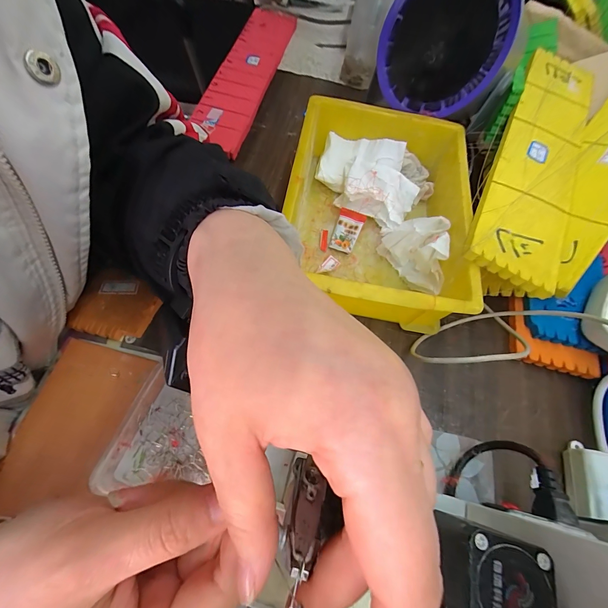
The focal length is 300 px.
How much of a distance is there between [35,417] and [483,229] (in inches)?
16.36

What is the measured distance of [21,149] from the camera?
5.89 inches

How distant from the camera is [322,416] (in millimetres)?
79

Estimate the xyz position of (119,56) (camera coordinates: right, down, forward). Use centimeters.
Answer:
(-11.8, -15.8, 19.2)

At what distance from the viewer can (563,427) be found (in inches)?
11.14

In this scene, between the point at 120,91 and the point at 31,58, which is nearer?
the point at 31,58

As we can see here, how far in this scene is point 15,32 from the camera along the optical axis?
0.438 ft

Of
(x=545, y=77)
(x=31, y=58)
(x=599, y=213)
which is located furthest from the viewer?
(x=545, y=77)

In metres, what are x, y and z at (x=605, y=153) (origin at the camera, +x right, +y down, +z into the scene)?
(0.328, -0.163, 0.327)

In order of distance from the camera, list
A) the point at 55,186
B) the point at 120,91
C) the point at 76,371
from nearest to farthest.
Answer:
the point at 55,186 < the point at 120,91 < the point at 76,371

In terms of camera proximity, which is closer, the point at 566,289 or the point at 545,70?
the point at 566,289

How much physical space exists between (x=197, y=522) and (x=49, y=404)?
224 millimetres

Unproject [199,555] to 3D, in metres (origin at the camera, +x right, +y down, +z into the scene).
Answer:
(-0.045, 0.107, 0.128)

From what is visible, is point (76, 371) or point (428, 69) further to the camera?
point (428, 69)

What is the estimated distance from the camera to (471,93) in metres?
0.337

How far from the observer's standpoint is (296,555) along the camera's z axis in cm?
10.7

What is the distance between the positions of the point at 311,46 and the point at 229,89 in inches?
8.24

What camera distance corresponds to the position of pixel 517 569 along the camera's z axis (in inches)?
5.67

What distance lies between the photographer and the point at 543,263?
26.4 cm

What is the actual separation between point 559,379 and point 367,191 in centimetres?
27.7

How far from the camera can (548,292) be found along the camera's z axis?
0.257m

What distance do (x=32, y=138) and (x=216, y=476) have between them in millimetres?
182

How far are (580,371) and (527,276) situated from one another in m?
0.130
